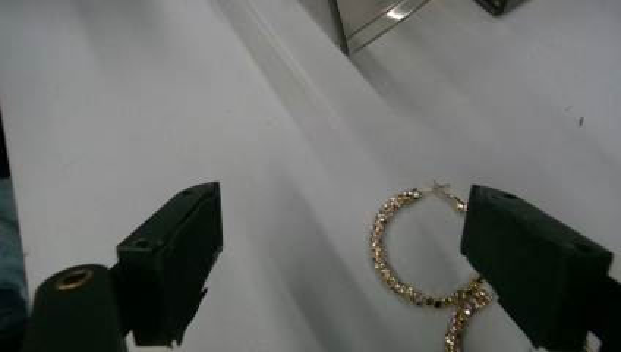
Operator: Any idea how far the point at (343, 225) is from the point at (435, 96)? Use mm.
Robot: 70 mm
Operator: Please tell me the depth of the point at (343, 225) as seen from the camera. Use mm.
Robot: 126 mm
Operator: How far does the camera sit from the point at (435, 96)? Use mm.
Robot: 139 mm
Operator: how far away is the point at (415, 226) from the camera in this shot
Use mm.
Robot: 121 mm
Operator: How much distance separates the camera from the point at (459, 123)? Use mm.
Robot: 132 mm
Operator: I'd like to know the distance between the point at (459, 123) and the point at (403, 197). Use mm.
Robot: 40 mm
